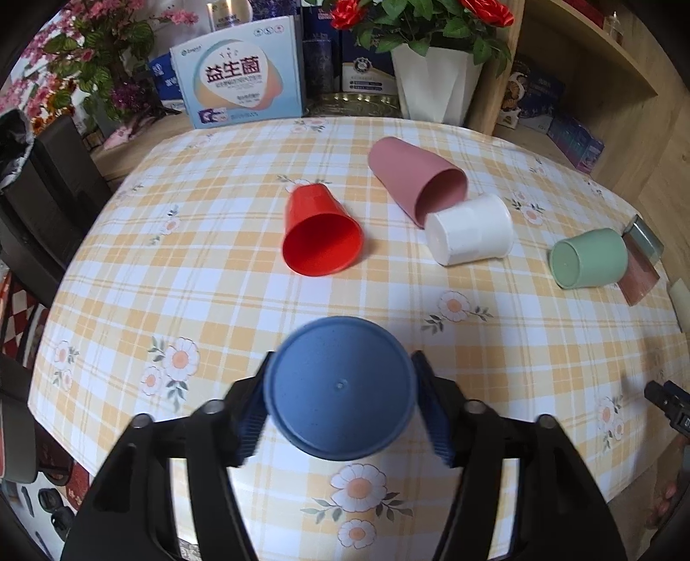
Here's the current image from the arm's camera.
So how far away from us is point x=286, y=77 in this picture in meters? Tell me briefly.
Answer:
It's 0.394 metres away.
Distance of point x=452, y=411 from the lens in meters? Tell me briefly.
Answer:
Roughly 0.072 metres from the viewpoint.
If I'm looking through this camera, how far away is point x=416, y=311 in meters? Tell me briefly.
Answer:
Maybe 0.216 metres.
